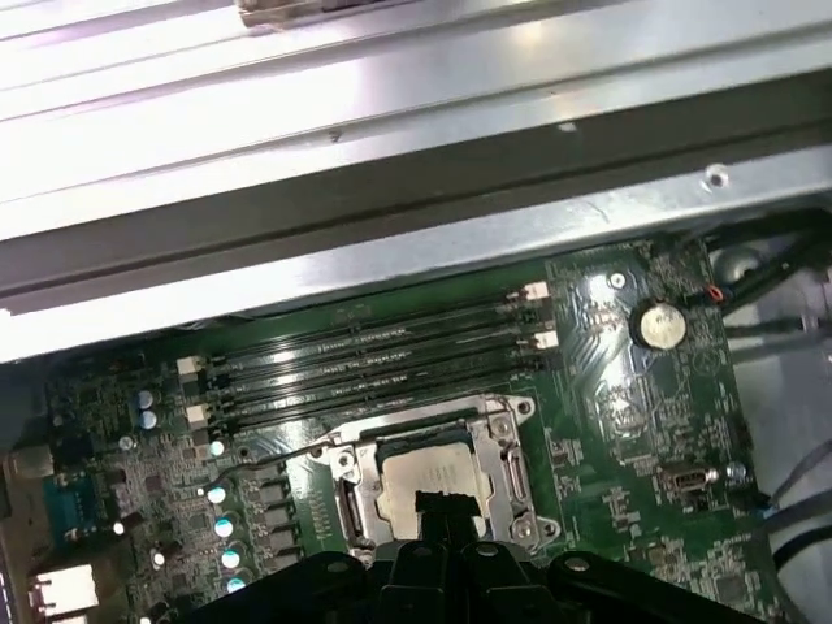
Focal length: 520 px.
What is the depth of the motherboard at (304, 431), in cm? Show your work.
True size ≈ 30.5 cm
Endpoints: (46, 433), (745, 430)
Size in pixels = √((745 − 46)² + (433 − 430)²) = 699 px
Depth = focal length × true size / size in pixels = 520 × 30.5 / 699 = 22.7 cm
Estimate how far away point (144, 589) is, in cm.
23.1
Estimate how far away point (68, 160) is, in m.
0.26
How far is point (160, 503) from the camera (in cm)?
23.1
